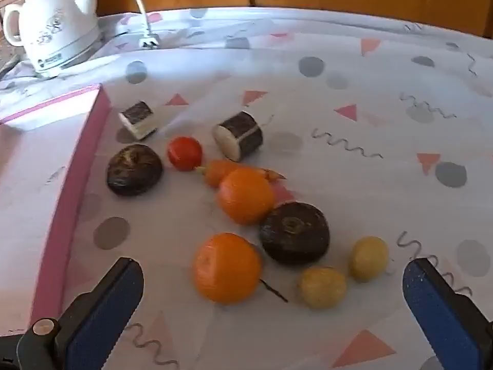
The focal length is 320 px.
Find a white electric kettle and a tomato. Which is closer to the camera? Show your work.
White electric kettle: at (57, 30), depth ≈ 39.7 cm
Tomato: at (183, 148), depth ≈ 24.9 cm
Compare the depths: 24.9 < 39.7
Answer: tomato
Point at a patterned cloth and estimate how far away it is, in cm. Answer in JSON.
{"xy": [491, 160], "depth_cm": 24.8}
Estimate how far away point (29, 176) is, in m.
0.260
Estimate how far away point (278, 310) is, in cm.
17.3
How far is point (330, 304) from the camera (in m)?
0.164
